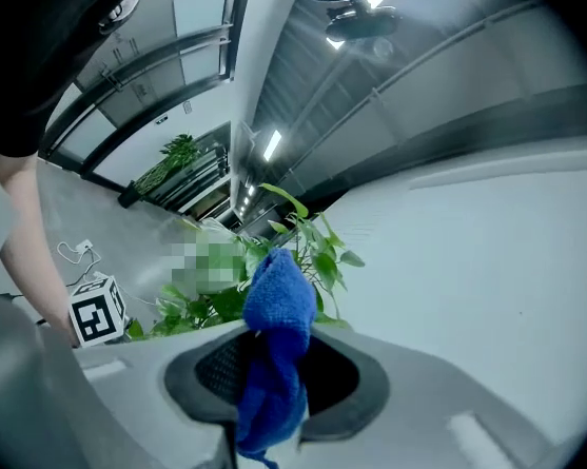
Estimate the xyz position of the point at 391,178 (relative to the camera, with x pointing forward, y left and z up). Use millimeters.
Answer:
(1806, -1229, 705)

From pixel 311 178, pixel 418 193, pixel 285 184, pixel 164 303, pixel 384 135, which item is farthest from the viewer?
pixel 285 184

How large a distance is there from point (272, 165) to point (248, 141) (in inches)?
35.76

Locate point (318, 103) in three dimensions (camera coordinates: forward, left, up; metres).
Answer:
(2.037, -0.407, 1.962)

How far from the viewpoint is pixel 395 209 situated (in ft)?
3.717

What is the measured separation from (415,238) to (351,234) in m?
0.536

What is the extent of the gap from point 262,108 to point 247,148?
4.325ft

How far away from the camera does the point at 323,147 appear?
220.2cm

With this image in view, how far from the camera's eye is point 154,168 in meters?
2.162

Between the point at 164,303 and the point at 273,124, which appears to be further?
the point at 273,124

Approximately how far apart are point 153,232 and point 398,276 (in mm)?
3771

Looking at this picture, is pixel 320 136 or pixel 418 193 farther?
pixel 320 136

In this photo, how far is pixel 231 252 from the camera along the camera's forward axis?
372 millimetres

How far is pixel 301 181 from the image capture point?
3.250 metres

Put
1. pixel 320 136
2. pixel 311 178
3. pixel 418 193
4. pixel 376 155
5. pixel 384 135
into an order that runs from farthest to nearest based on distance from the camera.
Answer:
pixel 311 178 → pixel 320 136 → pixel 376 155 → pixel 384 135 → pixel 418 193

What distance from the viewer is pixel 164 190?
333.0 cm

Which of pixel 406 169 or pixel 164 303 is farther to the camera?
pixel 406 169

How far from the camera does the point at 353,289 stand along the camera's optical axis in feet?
2.403

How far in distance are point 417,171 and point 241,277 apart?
2.021 metres

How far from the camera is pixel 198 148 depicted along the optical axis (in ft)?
7.516

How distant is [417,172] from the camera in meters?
1.443

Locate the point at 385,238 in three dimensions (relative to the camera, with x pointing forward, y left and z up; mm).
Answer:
(919, -565, -21)

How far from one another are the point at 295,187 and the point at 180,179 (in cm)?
303.6
